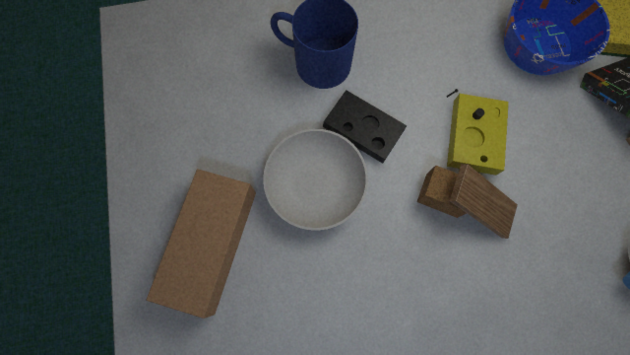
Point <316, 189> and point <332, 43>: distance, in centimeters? 22.7 cm
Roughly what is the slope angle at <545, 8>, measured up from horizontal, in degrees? 70 deg
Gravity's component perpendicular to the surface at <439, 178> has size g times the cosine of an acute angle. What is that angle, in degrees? 0 deg
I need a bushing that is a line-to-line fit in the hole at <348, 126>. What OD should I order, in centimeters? 1.4 cm
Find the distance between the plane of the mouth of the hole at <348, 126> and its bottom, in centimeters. 1.1 cm
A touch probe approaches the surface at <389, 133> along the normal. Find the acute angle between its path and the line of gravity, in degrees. 0 deg
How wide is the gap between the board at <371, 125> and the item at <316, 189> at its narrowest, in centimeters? 1.7 cm
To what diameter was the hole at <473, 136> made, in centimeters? 3.0 cm
